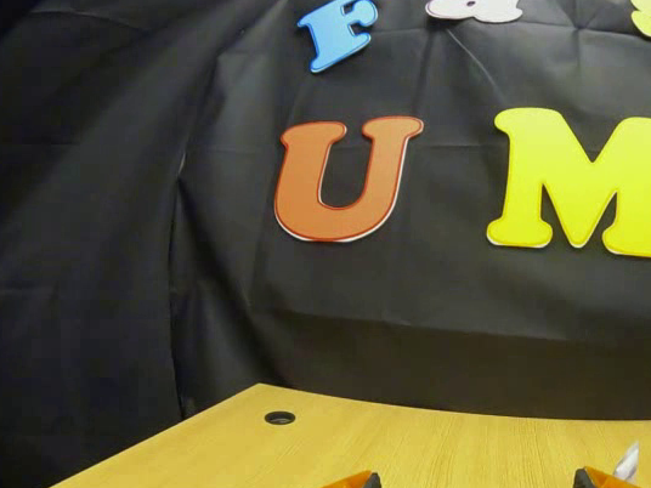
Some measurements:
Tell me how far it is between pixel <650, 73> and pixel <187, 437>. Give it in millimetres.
Roughly 1091mm
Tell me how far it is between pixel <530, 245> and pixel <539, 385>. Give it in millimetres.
Roughly 271mm
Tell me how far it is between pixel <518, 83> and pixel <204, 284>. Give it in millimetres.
Roughly 747mm
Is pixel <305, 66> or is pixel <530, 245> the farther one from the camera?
Pixel <305, 66>
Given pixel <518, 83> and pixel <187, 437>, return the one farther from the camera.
Pixel <518, 83>
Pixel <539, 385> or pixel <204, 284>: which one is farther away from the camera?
Pixel <204, 284>
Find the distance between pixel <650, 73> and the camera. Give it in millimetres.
Roughly 514mm
